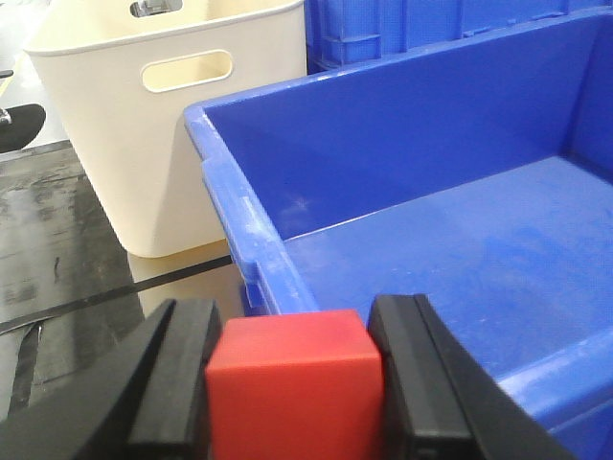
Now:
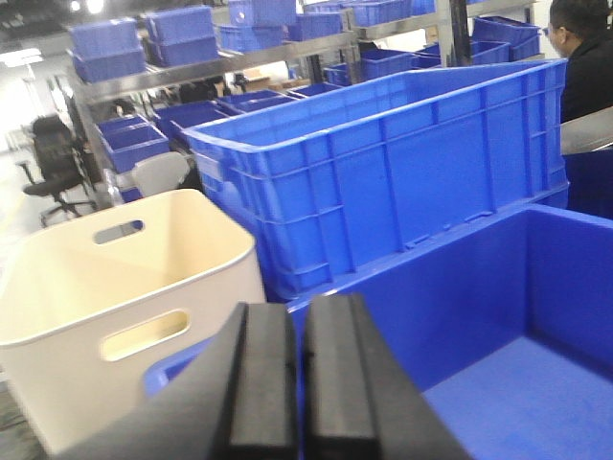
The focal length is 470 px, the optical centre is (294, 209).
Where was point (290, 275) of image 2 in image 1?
[337, 44]
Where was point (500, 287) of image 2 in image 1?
[549, 99]
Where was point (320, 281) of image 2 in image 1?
[367, 57]
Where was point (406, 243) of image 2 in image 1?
[465, 32]
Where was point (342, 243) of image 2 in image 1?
[398, 17]
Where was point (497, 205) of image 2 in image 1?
[571, 8]
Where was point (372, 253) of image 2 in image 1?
[426, 35]
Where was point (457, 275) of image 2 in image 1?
[510, 75]
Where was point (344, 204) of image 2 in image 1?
out of view
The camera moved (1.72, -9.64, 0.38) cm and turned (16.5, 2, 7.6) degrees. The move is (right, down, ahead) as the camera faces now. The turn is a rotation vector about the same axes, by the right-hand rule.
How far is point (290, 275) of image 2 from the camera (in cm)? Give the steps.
In image 1: (337, 44)
Lens distortion: small
Corrected for the turn = (337, 44) rotated by (-16.5, -2, -7.6) degrees = (306, 183)
Parallax in y = 183 - 275 = -92 px
Pixels from centre = 183 - 209 = -26 px
Depth = (focal length * move down - pixels from centre * move ahead) / parallax = (470 * (-9.64) - (-26) * 0.38) / (-92) = (-4530.8 - (-9.88)) / (-92) = -4520.92 / (-92) = 49.1 cm
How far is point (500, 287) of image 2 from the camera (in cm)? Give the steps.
In image 1: (549, 99)
Lens distortion: small
Corrected for the turn = (549, 99) rotated by (-16.5, -2, -7.6) degrees = (513, 207)
Parallax in y = 207 - 287 = -80 px
Pixels from centre = 207 - 209 = -2 px
Depth = (focal length * move down - pixels from centre * move ahead) / parallax = (470 * (-9.64) - (-2) * 0.38) / (-80) = (-4530.8 - (-0.76)) / (-80) = -4530.04 / (-80) = 56.6 cm
